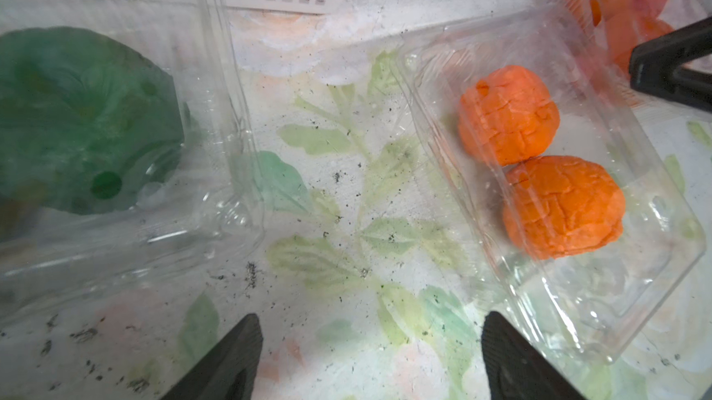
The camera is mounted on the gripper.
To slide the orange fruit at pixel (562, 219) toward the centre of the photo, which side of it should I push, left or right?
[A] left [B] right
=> [B]
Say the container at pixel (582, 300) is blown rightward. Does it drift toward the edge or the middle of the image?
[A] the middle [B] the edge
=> [B]
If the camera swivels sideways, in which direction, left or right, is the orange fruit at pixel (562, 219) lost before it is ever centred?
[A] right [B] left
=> [B]
